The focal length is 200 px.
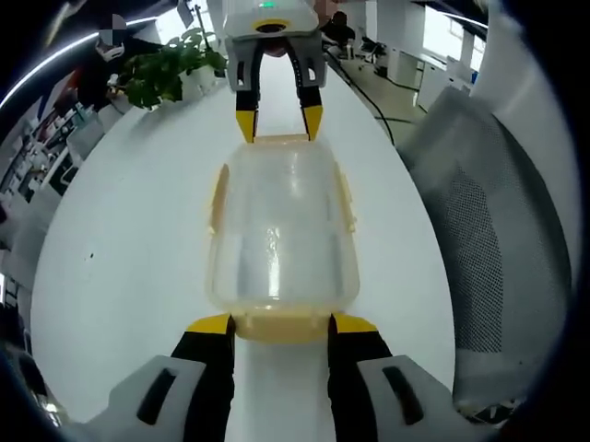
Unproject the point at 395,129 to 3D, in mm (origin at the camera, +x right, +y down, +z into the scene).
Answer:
(1106, -986, 1664)

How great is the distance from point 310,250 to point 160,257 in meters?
0.205

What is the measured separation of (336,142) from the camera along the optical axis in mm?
320

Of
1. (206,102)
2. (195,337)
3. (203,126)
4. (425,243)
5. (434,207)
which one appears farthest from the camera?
(206,102)

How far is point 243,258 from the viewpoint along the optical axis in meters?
0.197

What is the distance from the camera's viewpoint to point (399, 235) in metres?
0.217

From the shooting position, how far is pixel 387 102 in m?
2.002

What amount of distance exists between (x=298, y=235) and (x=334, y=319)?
0.374ft

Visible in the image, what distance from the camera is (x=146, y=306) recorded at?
191 mm

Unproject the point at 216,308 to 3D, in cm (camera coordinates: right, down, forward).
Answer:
(-8.0, 9.1, 18.6)

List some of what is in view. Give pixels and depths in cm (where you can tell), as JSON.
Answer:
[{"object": "white table", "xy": [128, 240], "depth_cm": 24.8}, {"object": "yellow end latch", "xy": [282, 329], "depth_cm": 10.8}, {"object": "potted plant", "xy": [166, 70]}, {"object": "grey mesh office chair", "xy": [478, 240]}, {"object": "clear plastic container", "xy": [281, 229]}]

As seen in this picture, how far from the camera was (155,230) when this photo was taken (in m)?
0.252

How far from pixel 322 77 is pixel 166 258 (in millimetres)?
290

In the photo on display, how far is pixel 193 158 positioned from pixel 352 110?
0.366m

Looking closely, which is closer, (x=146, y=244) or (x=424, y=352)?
(x=424, y=352)

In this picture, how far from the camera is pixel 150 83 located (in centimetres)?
35.5

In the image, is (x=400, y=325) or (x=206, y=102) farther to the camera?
(x=206, y=102)

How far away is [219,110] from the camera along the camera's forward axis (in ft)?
1.445
